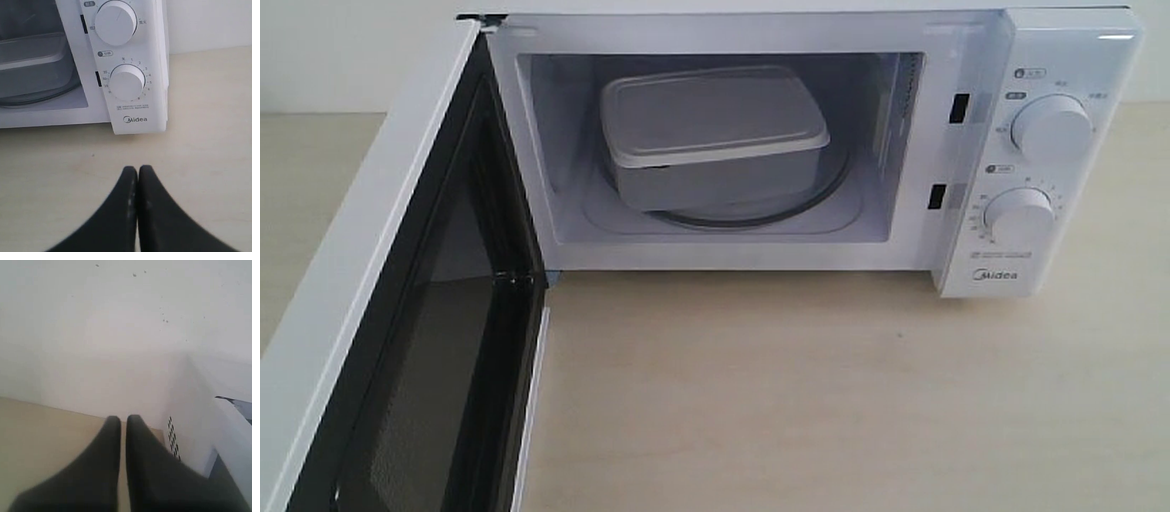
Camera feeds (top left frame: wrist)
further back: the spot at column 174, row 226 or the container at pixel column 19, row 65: The container at pixel column 19, row 65
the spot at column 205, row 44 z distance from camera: 61.3 cm
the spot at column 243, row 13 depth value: 55.6 cm
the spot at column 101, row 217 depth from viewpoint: 7.7 cm
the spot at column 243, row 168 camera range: 33.4 cm
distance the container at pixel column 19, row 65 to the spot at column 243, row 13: 47.4 cm
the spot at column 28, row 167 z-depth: 41.9 cm
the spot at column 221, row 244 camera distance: 6.3 cm
